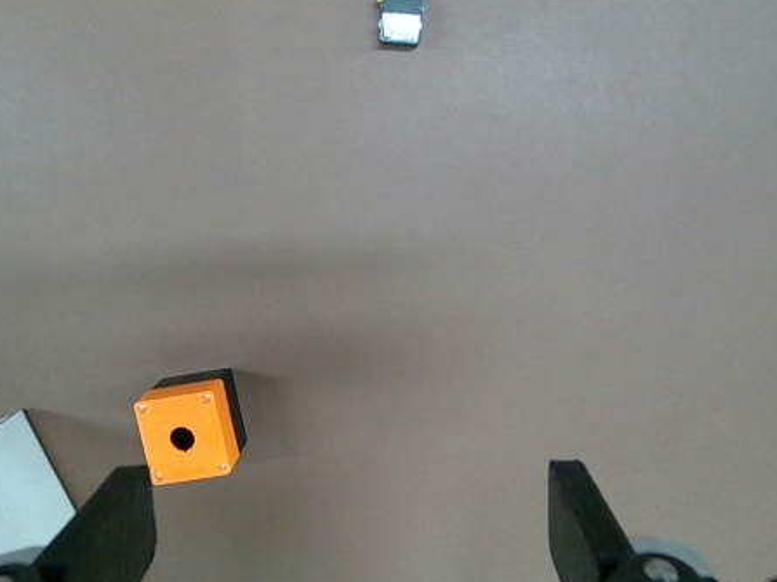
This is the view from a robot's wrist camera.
<question>The orange box: how wide?
(1) 3 cm (2) 5 cm (3) 14 cm (4) 9 cm</question>
<answer>(4)</answer>
<question>How far does the orange-capped button lie from the point of view of this shot?
(1) 56 cm (2) 123 cm (3) 26 cm</question>
<answer>(1)</answer>
<question>Calculate the distance from the orange box located at (190, 428) to the orange-capped button located at (402, 0).
(1) 162 cm (2) 81 cm (3) 41 cm (4) 322 cm</question>
<answer>(3)</answer>
